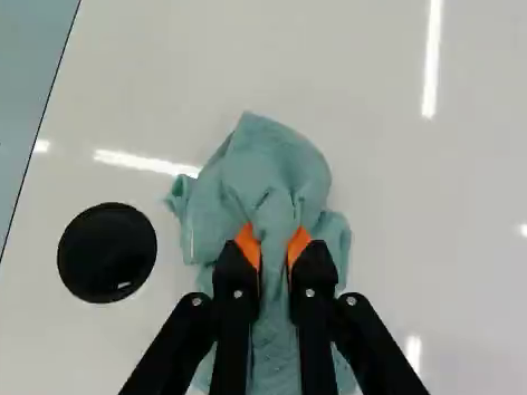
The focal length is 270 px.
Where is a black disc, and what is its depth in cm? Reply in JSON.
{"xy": [107, 253], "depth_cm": 24.4}
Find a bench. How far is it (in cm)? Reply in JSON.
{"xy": [351, 42], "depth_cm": 28.8}
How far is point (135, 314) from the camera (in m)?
0.236
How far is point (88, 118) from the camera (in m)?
0.268
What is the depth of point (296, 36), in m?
0.289
